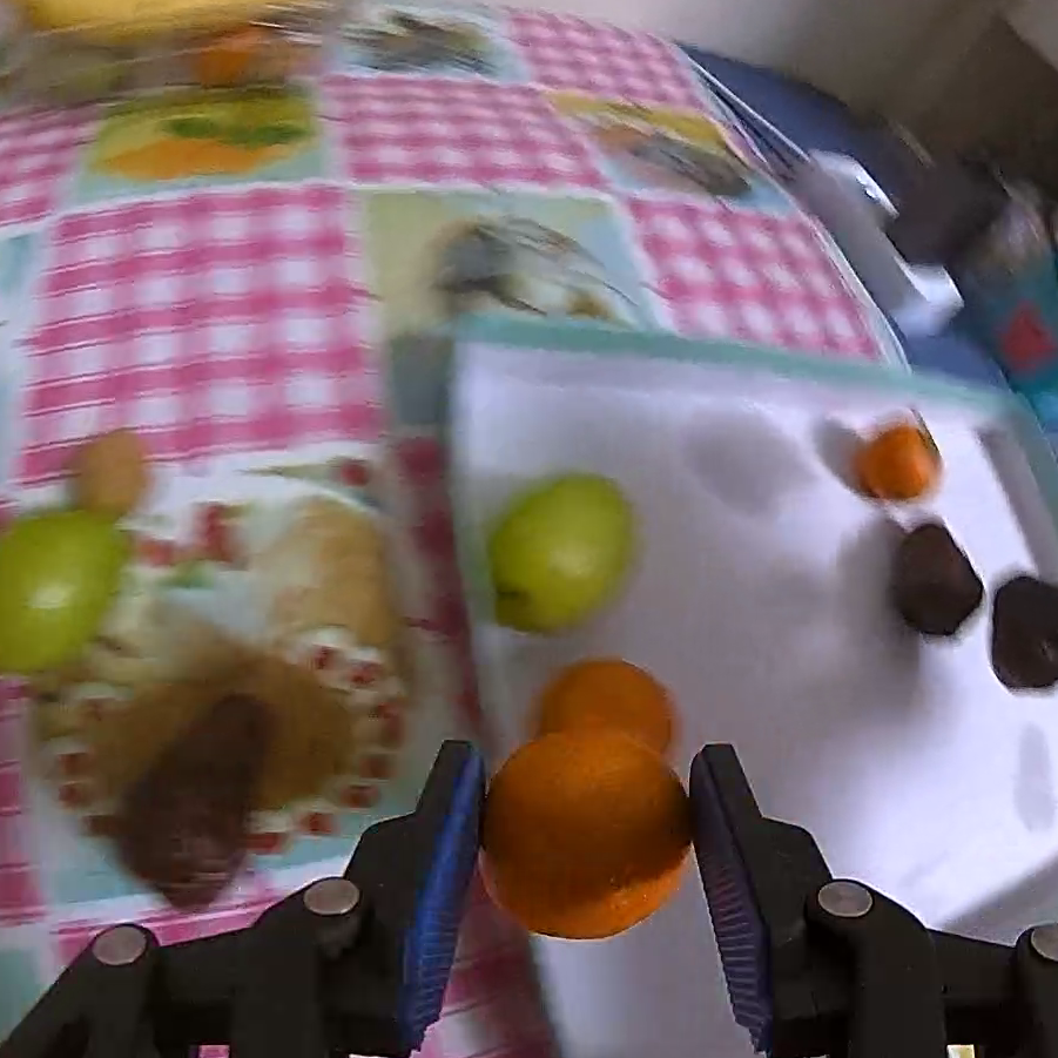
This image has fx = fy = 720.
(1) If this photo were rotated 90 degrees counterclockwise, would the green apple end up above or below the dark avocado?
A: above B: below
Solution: B
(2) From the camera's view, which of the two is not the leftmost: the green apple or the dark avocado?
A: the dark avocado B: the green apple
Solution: A
